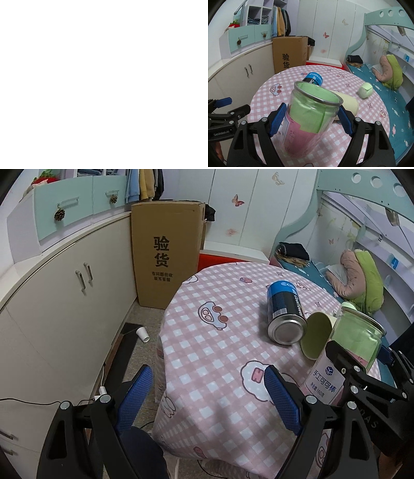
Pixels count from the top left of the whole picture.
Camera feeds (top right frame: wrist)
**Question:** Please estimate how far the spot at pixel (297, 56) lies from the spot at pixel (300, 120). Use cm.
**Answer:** About 100.7 centimetres

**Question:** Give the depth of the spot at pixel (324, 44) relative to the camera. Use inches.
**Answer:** About 58.6 inches

